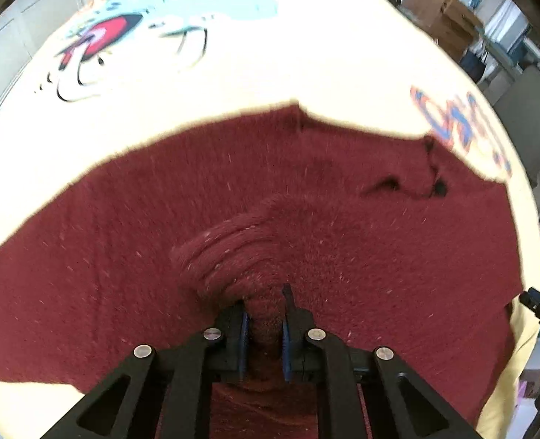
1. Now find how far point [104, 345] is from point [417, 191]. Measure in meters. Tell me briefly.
Roughly 0.242 m.
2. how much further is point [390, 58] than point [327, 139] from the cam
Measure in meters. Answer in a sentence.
Point [390, 58] is 0.090 m farther back.
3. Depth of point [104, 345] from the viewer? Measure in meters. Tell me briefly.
0.092 m.
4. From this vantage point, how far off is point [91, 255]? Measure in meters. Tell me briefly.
Approximately 0.109 m.
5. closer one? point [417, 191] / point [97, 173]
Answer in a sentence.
It's point [97, 173].
